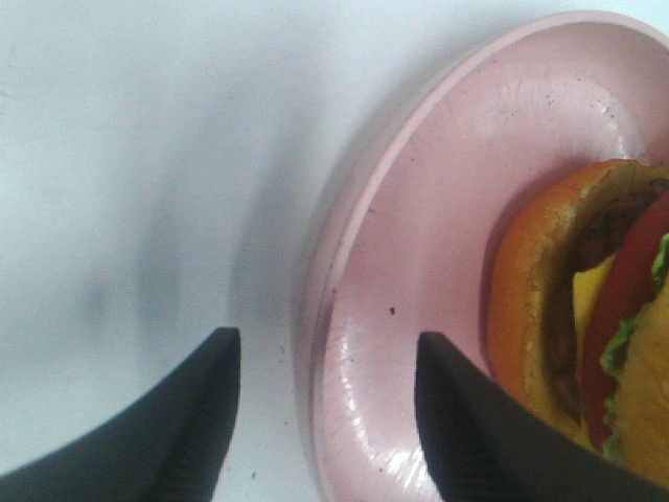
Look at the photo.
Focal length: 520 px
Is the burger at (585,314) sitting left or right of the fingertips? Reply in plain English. It's right for the burger at (585,314).
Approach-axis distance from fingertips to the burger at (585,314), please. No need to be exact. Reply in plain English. Looks like 4cm.
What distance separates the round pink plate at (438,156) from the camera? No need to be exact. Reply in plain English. Estimated at 17cm.
